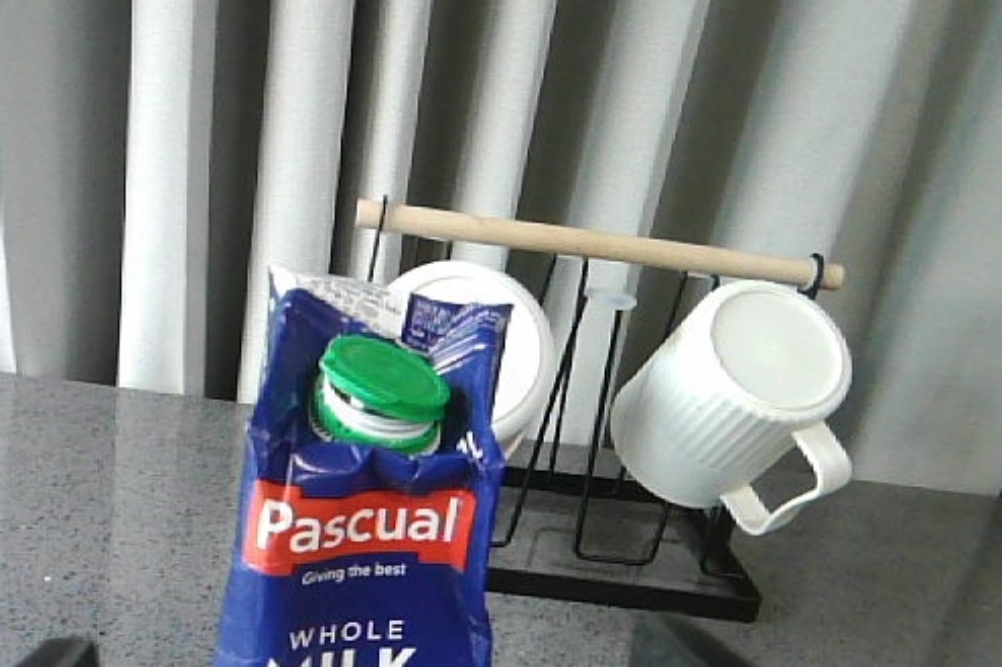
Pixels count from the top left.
Prompt: How wide should I open the fingers to get around the white mug in m? Format: JSON
Response: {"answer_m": 0.098}

Prompt: So how far away from us is the white mug in this picture in m? Format: JSON
Response: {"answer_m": 0.438}

